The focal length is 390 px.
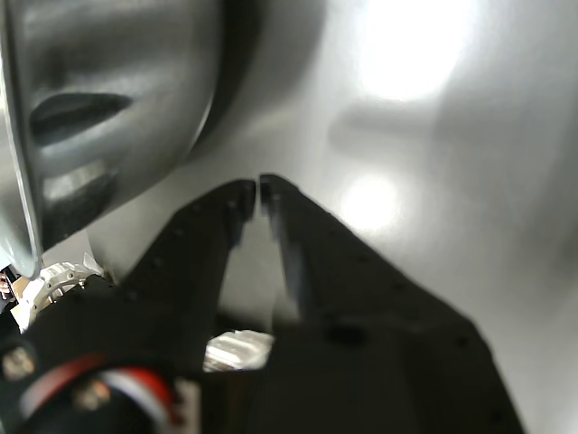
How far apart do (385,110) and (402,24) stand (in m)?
0.033

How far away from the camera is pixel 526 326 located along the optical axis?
0.129 meters

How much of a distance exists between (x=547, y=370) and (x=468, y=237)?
0.081 meters

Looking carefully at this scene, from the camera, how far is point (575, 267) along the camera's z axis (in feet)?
0.349

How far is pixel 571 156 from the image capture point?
9.4 centimetres

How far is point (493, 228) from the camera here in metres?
0.124

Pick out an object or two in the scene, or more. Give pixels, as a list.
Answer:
- pan (109,118)

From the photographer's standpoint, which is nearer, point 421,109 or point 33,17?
point 33,17

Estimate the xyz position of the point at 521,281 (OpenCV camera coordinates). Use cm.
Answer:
(9.3, 2.4, 12.4)

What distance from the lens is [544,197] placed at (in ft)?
0.349

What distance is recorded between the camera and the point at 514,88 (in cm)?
9.8

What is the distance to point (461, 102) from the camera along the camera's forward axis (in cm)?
11.2

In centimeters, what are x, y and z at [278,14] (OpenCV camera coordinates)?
(0.0, -7.9, 13.3)

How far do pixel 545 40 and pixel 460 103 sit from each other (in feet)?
0.132

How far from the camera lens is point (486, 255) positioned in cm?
13.0

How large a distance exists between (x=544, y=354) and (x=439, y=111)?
0.115 metres

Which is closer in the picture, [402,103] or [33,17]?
[33,17]
